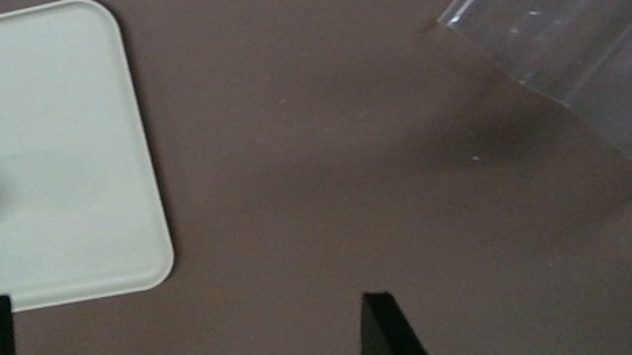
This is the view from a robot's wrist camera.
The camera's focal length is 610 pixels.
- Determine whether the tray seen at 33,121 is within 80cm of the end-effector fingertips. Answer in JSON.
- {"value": true}
